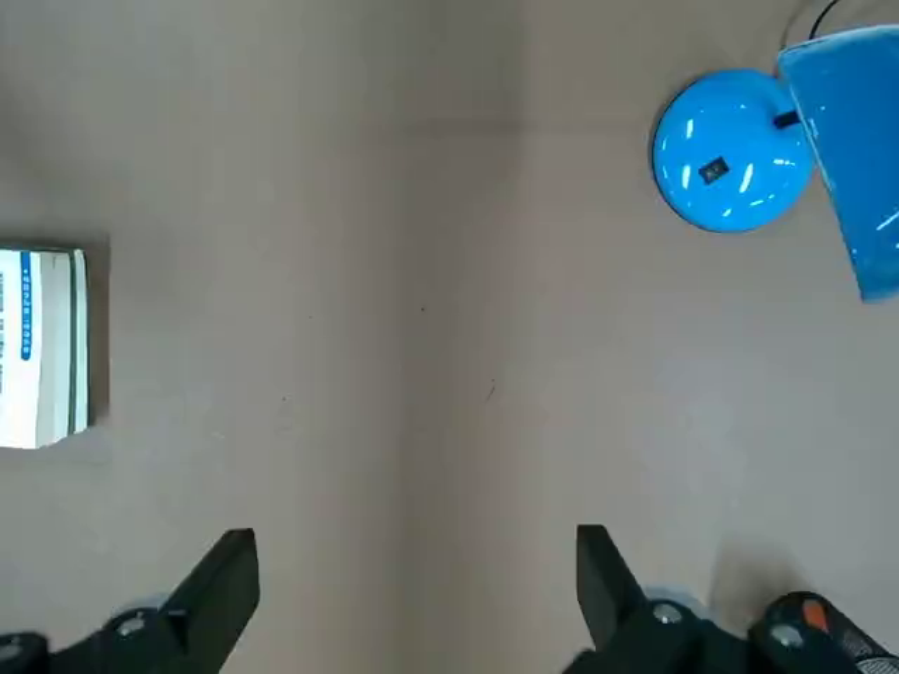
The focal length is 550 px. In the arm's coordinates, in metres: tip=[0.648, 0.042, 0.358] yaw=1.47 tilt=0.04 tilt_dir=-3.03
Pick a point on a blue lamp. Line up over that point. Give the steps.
Blue lamp: pixel (731, 169)
Where the gripper would land: (446, 369)
Gap right in the picture ≈ 0.247 m
Gap up in the picture ≈ 0.175 m
Picture right, in the arm's axes = (cos(yaw), sin(yaw)) = (cos(1.47), sin(1.47)) = (0.101, 0.995)
Picture up, in the arm's axes = (-sin(yaw), cos(yaw)) = (-0.995, 0.101)
Move = gap right * picture right + gap up * picture up = 0.247 * (0.101, 0.995) + 0.175 * (-0.995, 0.101) = (-0.149, 0.263) m
Goal = tip + move = (0.648, 0.042) + (-0.149, 0.263) = (0.499, 0.305) m
Length of the move = sqrt((-0.149)^2 + 0.263^2) = 0.302 m
Lined up before the move (within 0.02 m)? 0.302 >= 0.02, so no
